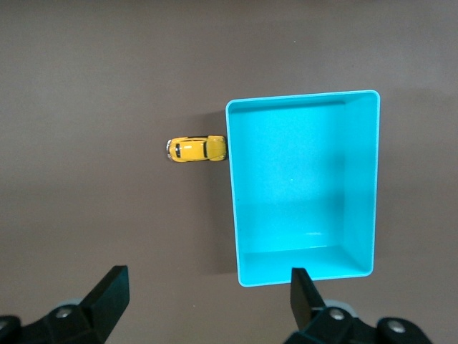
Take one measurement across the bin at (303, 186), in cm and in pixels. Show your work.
True span ≈ 25.8 cm
Edges: (232, 193), (377, 183)
Span in the image = √((377 - 232)² + (193 - 183)²) = 145 px
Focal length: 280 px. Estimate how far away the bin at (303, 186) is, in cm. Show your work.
Depth = focal length · true span / span in the image = 280 · 25.8 / 145 = 49.8 cm
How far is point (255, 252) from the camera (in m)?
0.577
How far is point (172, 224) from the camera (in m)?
0.562
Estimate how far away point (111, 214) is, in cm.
55.4
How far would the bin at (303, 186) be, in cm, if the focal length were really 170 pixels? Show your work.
Depth = focal length · true span / span in the image = 170 · 25.8 / 145 = 30.2 cm
